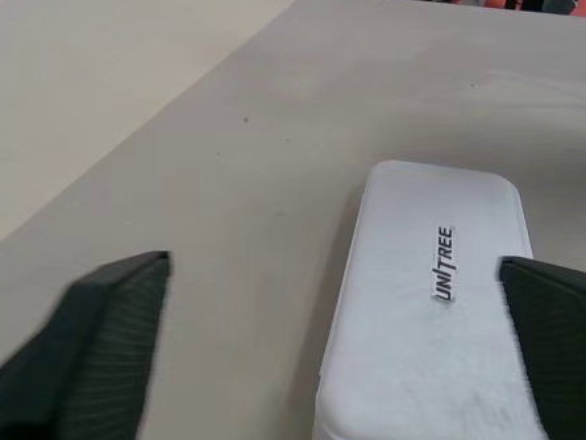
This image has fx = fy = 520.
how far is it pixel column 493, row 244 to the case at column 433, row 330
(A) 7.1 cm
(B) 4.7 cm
A
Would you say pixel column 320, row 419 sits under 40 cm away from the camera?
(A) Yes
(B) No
A
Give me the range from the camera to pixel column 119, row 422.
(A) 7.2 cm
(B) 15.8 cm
A
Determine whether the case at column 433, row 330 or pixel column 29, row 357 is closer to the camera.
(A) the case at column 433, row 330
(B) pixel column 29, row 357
B
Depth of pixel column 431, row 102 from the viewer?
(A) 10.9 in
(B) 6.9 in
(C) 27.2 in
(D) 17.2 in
D
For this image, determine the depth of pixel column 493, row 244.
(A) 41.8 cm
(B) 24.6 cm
B
